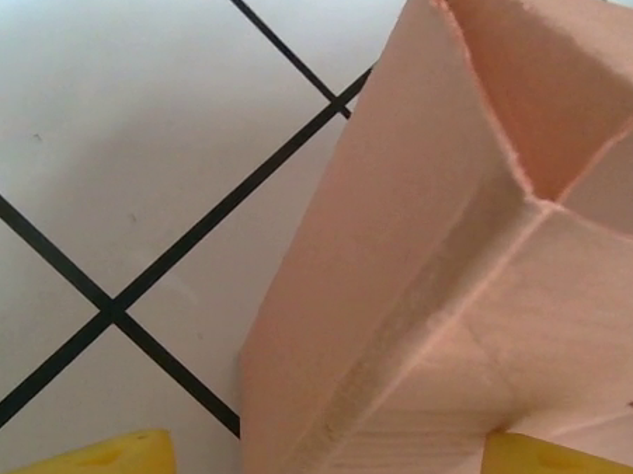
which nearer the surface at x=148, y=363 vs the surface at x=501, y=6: The surface at x=501, y=6.
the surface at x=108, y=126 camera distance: 5.8 inches.
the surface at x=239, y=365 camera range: 5.5 inches.
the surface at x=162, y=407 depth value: 5.0 inches.
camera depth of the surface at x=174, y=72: 6.4 inches.
